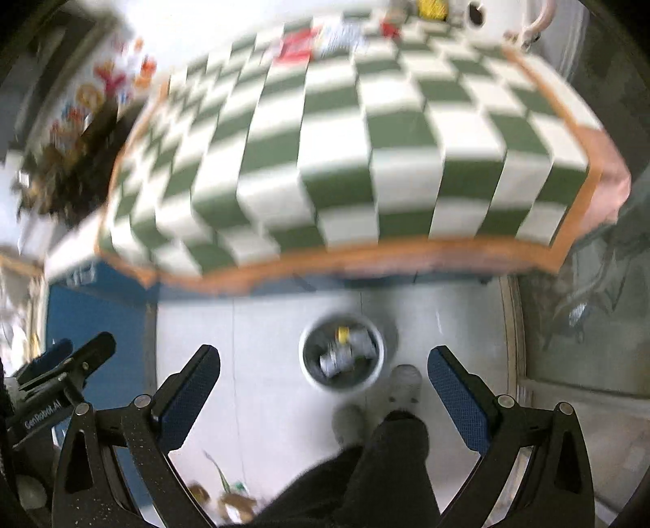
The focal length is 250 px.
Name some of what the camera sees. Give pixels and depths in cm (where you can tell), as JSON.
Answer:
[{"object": "round trash bin", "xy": [342, 357], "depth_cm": 81.9}, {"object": "red packet", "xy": [297, 49]}, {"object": "green-and-white checked tabletop", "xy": [346, 133], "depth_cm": 25.8}]

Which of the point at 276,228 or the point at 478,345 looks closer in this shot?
the point at 276,228

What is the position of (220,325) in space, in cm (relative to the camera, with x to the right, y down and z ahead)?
(-49.2, 24.2, 111.3)

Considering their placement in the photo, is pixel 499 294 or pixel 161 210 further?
pixel 499 294

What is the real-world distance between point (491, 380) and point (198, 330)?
1.355 m

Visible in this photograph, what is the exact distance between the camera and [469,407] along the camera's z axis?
2.76 inches

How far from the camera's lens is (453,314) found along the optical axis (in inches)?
34.55

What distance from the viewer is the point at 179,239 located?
358 mm

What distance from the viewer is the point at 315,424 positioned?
2.920 ft

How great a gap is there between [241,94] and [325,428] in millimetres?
1091

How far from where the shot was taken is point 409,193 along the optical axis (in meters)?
0.274

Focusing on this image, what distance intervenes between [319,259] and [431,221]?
0.187 metres

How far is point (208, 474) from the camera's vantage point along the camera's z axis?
36.51 inches

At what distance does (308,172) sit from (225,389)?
109.5 centimetres

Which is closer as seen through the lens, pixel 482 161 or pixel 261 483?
pixel 482 161

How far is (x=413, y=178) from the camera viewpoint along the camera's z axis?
250 mm

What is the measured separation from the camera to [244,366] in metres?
1.030

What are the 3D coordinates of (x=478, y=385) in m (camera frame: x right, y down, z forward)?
(0.058, 0.042, 0.075)
